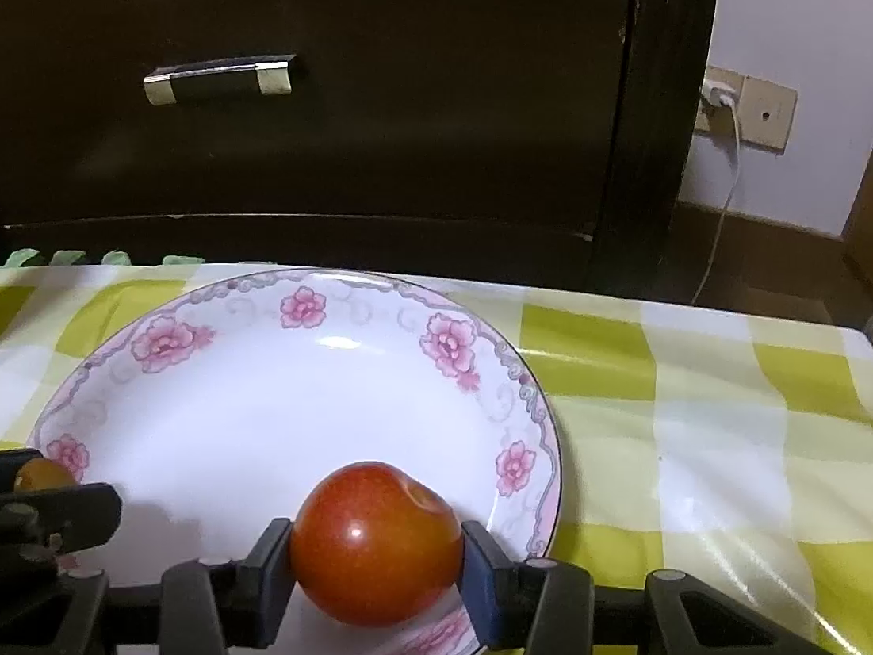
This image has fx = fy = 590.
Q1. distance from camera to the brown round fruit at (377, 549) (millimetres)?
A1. Looks like 122 mm.

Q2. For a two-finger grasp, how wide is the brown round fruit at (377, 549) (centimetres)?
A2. I'd estimate 3.7 cm.

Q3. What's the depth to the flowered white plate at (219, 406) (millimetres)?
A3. Estimated at 230 mm.

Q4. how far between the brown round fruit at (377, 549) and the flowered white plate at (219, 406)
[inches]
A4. It's about 5.0 in.

